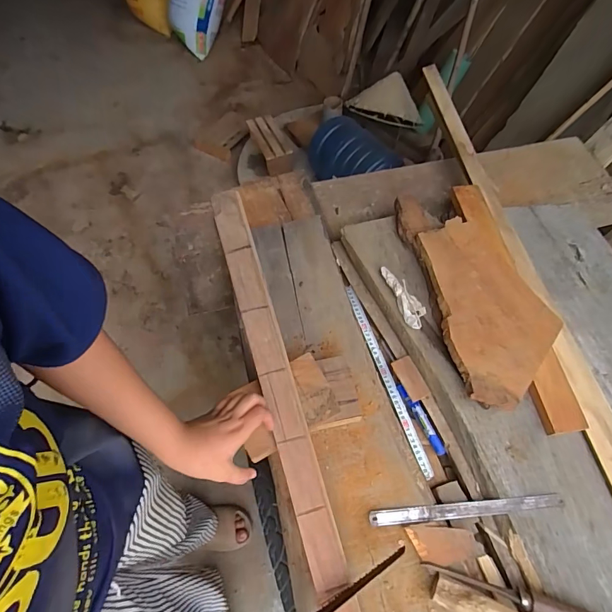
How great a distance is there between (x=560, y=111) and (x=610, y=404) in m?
1.200

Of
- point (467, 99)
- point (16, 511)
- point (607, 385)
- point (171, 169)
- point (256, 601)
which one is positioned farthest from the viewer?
point (171, 169)

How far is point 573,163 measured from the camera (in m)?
1.039

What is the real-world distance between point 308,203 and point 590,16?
1200mm

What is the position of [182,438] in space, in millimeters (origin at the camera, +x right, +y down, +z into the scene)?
(-147, 158, 461)

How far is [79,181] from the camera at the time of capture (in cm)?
194.4

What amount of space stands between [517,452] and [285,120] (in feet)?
6.501

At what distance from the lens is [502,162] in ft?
3.395

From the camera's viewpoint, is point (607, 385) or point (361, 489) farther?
point (607, 385)

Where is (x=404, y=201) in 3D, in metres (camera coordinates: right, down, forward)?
(0.217, -0.229, 0.852)

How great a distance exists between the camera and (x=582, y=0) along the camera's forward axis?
4.676ft

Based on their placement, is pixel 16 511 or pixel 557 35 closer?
pixel 16 511

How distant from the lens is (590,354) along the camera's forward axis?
2.392 ft

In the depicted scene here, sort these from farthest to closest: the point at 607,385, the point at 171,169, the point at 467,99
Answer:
the point at 171,169 > the point at 467,99 > the point at 607,385

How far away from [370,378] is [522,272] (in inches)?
15.38

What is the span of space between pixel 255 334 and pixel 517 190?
824mm

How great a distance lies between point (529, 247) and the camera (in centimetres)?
83.6

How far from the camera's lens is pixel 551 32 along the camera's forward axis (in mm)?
1534

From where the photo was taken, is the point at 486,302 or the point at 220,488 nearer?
the point at 486,302

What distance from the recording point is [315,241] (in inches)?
33.06

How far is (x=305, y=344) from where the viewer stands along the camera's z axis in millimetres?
728

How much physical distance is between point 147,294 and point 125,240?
37.1 centimetres

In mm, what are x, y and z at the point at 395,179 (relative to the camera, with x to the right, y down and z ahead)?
(230, -326, 998)
